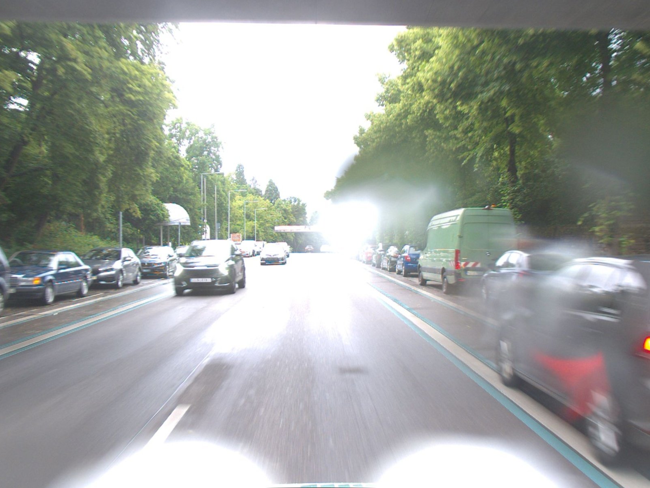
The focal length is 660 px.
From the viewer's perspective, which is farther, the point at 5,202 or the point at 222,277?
the point at 5,202

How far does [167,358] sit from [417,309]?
8.18 metres

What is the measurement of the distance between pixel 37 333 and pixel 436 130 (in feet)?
79.9

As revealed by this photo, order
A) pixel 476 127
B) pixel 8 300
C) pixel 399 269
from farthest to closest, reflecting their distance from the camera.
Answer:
pixel 399 269
pixel 476 127
pixel 8 300

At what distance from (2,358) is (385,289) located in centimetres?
1510

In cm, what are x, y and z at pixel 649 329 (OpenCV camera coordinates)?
(217, 54, 441)

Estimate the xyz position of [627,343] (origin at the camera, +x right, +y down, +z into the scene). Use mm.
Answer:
(2093, 652, 4559)

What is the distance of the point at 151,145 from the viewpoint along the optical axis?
25.4 metres

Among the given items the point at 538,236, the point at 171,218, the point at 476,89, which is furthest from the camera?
the point at 171,218

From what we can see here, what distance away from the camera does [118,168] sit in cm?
2996

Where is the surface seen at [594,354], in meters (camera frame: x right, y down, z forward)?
(2.01, 0.78, 4.93)

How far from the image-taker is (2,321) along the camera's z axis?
47.2ft

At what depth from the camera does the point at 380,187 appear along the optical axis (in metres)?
57.3

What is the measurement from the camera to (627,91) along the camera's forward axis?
1507 centimetres

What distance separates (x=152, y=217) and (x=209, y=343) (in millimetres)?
39466

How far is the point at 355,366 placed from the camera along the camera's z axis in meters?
8.36

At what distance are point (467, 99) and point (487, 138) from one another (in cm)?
838

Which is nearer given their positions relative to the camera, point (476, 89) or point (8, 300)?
point (8, 300)

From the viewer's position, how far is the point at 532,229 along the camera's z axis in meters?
39.3

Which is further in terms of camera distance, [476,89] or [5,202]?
[5,202]

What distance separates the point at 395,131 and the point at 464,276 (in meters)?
15.4

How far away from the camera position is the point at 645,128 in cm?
2233

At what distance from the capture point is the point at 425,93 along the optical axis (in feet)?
60.9
